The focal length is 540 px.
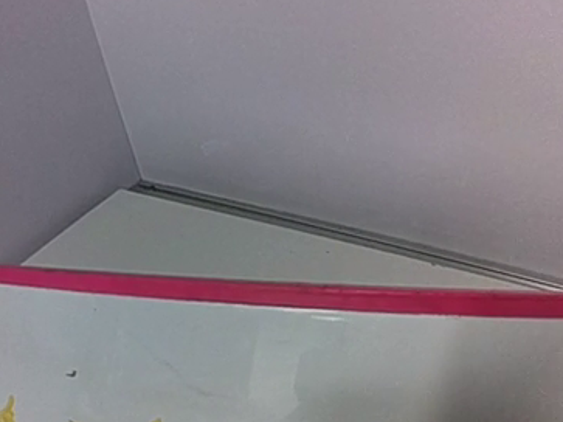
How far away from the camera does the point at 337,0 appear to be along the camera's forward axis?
1.606 ft

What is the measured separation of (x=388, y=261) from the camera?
534mm

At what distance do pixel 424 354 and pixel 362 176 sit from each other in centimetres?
48.0

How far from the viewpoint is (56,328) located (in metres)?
0.140

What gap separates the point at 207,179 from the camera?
29.31 inches

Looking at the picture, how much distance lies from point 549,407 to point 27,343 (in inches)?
5.67

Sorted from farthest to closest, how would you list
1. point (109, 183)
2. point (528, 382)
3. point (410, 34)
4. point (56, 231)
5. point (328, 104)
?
point (109, 183), point (56, 231), point (328, 104), point (410, 34), point (528, 382)

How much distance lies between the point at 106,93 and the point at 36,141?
0.453ft

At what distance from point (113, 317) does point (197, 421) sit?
35 mm

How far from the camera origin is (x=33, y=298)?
0.466ft

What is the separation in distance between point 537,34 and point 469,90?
86mm

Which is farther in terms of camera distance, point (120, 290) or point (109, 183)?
point (109, 183)

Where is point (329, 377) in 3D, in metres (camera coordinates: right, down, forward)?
(0.012, 0.039, 0.121)

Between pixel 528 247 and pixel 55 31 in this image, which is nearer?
pixel 528 247

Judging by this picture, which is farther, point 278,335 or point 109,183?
point 109,183

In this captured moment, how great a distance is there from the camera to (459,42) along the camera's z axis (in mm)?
444

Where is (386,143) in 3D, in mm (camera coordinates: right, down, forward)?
(110, -70, 547)

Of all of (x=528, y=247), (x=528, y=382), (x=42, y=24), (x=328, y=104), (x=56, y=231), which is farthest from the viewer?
(x=56, y=231)

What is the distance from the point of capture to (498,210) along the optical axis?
0.508 m

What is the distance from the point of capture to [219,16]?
0.576 meters

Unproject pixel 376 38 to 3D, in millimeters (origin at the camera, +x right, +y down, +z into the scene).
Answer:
(91, -165, 488)

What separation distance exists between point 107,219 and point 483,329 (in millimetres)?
652

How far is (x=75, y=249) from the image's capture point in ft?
2.133
